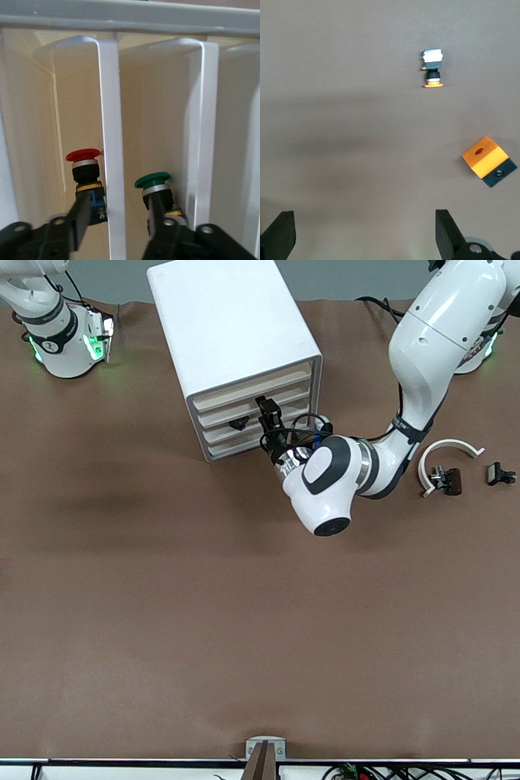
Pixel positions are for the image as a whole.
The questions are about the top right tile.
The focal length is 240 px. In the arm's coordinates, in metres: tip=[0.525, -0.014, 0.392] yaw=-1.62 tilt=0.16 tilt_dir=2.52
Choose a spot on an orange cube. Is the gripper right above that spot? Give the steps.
Orange cube: at (488, 160)
Where the gripper would land: (388, 110)
Offset right in the image ≈ 0.206 m
Offset up in the image ≈ -0.089 m
Image right, in the arm's axes = (cos(yaw), sin(yaw)) = (cos(-1.62), sin(-1.62)) = (-0.049, -0.999)
Image up, in the arm's axes = (-sin(yaw), cos(yaw)) = (0.999, -0.049)
Move = offset right × image right + offset up × image up = 0.206 × (-0.049, -0.999) + (-0.089) × (0.999, -0.049) = (-0.099, -0.201) m
Goal = tip + move = (0.525, -0.014) + (-0.099, -0.201) = (0.426, -0.215) m
Distance to move = √((-0.099)² + (-0.201)²) = 0.224 m
Lined up (within 0.02 m)? 0.224 ≥ 0.02, so no
